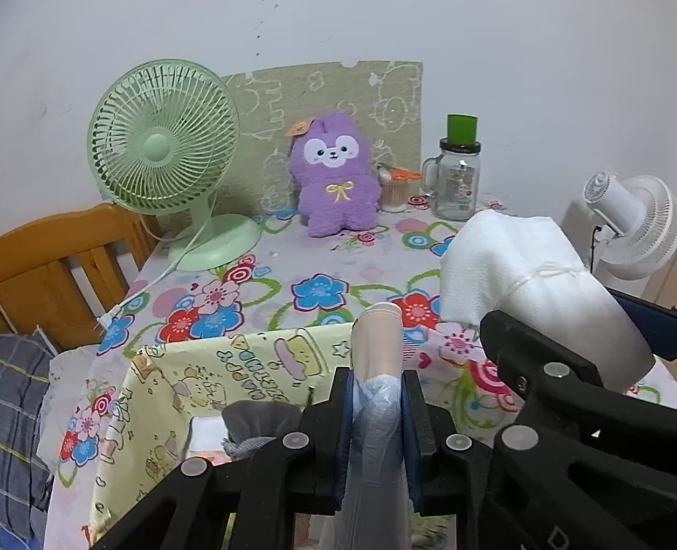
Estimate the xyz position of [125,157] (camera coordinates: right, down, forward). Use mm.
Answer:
(-279, -154, 347)

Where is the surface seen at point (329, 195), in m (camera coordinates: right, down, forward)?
(-0.016, -0.128, 0.524)

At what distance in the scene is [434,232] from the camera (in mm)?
534

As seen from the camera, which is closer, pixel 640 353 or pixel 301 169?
pixel 640 353

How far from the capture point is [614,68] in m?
0.507

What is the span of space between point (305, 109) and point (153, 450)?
57.8cm

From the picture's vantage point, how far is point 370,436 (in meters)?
0.095

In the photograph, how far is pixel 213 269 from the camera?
0.503m

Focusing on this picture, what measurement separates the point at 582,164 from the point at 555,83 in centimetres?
24.1

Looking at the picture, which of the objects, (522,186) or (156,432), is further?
(522,186)

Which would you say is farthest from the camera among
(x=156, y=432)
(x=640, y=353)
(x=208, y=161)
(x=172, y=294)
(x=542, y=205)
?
(x=542, y=205)

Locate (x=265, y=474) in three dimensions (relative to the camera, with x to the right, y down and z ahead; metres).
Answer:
(-0.017, 0.043, 0.061)

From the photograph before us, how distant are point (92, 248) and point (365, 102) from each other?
657 mm

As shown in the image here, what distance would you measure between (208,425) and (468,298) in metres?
0.255

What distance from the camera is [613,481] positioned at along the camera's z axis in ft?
0.104

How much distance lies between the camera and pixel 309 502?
0.060 metres

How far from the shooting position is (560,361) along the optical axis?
0.239 feet

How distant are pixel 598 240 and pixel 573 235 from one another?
0.609 feet

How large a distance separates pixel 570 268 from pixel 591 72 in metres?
0.832

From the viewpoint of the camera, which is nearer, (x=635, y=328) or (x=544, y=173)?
(x=635, y=328)

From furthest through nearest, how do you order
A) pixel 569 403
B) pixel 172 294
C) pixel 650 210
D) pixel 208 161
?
pixel 650 210, pixel 172 294, pixel 208 161, pixel 569 403

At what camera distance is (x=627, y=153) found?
2.121ft

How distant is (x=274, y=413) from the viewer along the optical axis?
20.2 centimetres
